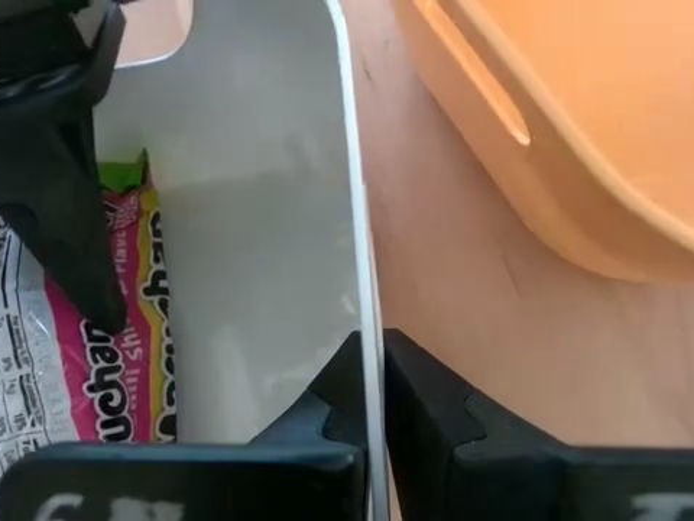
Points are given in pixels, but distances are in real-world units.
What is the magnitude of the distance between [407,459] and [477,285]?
7.7cm

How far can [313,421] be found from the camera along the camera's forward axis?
6.3 cm

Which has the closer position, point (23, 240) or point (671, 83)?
point (23, 240)

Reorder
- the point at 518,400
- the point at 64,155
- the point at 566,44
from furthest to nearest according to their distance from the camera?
the point at 566,44, the point at 518,400, the point at 64,155

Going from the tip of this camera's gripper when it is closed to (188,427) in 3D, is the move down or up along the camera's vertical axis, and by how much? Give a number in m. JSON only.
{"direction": "down", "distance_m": 0.033}

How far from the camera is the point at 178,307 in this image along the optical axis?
0.156m

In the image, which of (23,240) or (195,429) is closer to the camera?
(23,240)

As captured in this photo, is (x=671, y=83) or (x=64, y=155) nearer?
(x=64, y=155)

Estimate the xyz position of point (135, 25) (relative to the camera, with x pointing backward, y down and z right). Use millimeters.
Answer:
(-191, -98, -88)

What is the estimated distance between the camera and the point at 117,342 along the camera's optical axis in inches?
5.34

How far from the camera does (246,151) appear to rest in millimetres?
158

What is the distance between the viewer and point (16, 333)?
0.128 meters

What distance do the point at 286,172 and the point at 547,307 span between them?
0.092 metres

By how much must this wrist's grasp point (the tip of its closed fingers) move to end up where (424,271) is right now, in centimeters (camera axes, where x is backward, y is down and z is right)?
(-3.9, -1.7, 1.8)

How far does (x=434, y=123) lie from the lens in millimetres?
159

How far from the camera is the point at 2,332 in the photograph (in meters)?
0.128

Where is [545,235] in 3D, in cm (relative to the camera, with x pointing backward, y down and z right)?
(-13.7, -0.7, 5.7)

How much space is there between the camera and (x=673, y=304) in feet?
0.442

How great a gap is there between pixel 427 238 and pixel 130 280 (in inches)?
3.71

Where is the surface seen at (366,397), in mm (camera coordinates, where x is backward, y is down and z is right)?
(-73, 21, 3)

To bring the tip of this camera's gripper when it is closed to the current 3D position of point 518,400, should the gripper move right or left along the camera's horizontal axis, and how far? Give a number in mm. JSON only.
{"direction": "right", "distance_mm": 44}

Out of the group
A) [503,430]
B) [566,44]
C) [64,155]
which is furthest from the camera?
[566,44]

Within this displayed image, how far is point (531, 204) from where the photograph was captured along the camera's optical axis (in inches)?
5.12

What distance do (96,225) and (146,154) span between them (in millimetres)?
49

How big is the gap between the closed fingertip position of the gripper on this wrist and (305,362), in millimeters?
42

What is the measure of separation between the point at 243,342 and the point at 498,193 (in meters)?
0.094
